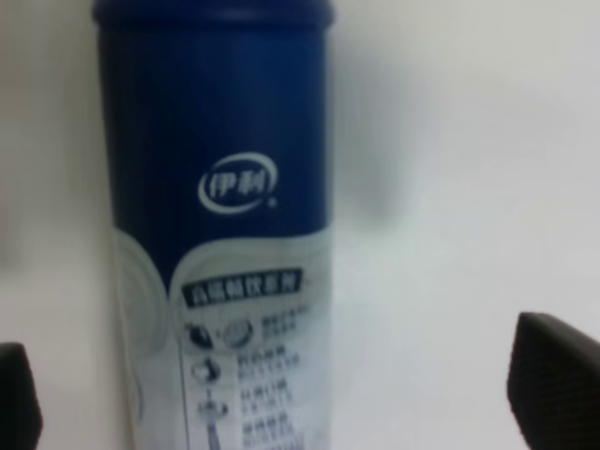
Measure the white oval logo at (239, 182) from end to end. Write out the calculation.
Physical span ≈ 1.5 cm
Opposite edges: (199, 196), (277, 170)
Span in pixels = √((277 - 199)² + (196 - 170)²) = 82 px
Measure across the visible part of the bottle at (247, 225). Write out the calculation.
Physical span ≈ 4.4 cm
Opposite edges: (114, 225), (329, 225)
Span in pixels = 329 - 114 = 215 px
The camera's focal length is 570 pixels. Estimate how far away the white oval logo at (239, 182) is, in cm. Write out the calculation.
Depth = focal length · physical span / span in pixels = 570 · 1.5 / 82 = 10.4 cm
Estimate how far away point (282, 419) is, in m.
0.12
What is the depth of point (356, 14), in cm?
14.2
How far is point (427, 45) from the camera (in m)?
0.15
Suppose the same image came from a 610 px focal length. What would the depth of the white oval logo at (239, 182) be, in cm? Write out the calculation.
Depth = focal length · physical span / span in pixels = 610 · 1.5 / 82 = 11.2 cm
